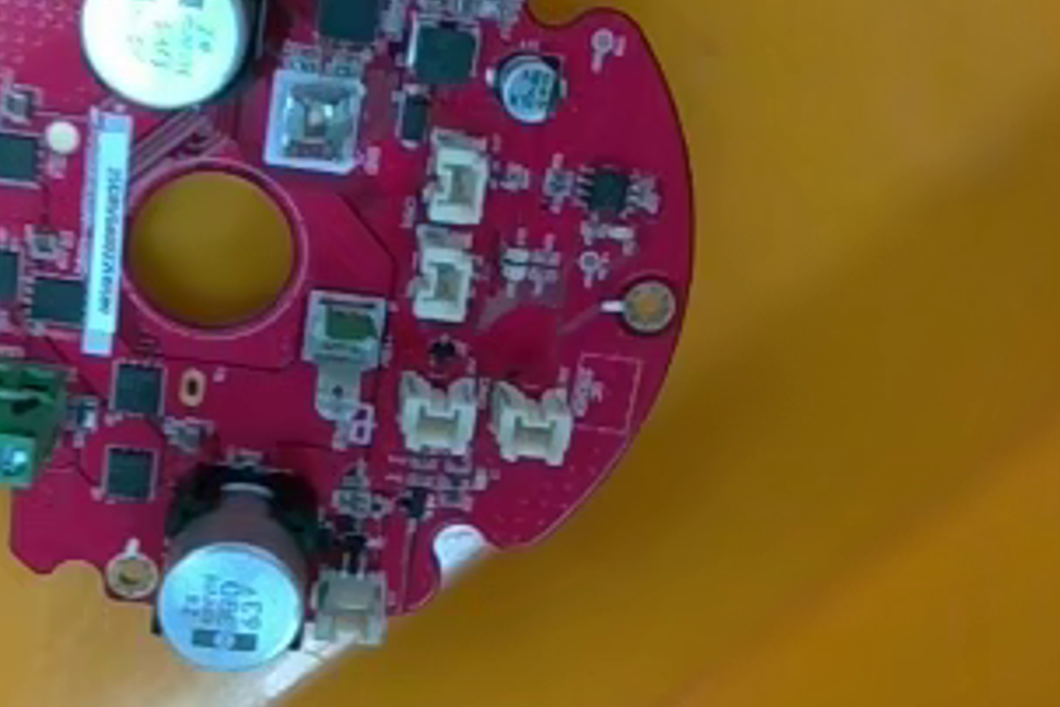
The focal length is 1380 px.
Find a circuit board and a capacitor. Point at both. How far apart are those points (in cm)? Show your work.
Circuit board: at (488, 260), depth ≈ 15.5 cm
Capacitor: at (232, 586), depth ≈ 14.7 cm
Offset across the image ≈ 4.4 cm
Depth offset = 15.5 - 14.7 = 0.8 cm
Distance = √(offset across the image² + depth offset²) = √(4.4² + 0.8²) = 4.5 cm
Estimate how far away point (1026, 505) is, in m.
0.188
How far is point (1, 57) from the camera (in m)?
0.147
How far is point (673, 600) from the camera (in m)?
0.192
